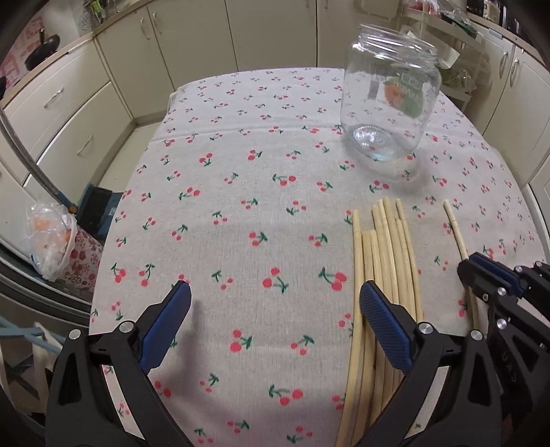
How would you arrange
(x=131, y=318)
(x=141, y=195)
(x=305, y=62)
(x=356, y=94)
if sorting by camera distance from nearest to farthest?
1. (x=131, y=318)
2. (x=356, y=94)
3. (x=141, y=195)
4. (x=305, y=62)

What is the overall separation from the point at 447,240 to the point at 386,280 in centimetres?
7.3

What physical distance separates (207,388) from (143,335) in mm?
62

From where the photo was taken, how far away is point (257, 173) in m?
0.176

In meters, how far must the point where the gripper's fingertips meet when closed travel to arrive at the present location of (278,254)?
0.016

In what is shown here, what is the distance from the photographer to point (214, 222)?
0.500 feet

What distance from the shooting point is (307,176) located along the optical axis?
0.560ft

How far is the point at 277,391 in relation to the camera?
0.091 metres

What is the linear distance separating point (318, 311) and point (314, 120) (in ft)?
0.636

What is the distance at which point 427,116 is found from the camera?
133mm

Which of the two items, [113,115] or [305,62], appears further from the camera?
[113,115]

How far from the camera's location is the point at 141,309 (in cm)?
11.8

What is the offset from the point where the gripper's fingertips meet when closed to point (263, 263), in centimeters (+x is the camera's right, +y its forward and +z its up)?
(-0.6, 0.4, 1.0)

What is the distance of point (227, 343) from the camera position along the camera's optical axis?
10.8 cm

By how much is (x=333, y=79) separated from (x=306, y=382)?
37.3cm

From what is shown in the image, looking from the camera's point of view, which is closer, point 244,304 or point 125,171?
point 244,304

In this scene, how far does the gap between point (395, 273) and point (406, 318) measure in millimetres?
54

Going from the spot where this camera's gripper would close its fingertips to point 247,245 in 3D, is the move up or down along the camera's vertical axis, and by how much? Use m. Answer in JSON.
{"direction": "up", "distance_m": 0.020}

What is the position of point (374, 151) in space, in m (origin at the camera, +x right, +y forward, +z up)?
(0.092, 0.169, 0.066)

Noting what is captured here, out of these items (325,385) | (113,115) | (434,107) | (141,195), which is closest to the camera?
(325,385)

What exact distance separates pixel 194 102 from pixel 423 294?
346 mm

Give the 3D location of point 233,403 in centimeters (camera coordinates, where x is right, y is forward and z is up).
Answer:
(-2.3, 8.7, -10.2)

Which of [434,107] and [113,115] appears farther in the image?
[113,115]

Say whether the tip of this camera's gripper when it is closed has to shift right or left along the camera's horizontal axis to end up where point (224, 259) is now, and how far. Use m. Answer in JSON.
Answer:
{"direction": "left", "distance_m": 0.032}

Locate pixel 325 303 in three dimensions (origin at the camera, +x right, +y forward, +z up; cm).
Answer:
(3.1, 11.8, -4.8)

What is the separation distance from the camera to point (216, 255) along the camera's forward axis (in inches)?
5.45

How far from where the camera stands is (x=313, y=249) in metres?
0.137
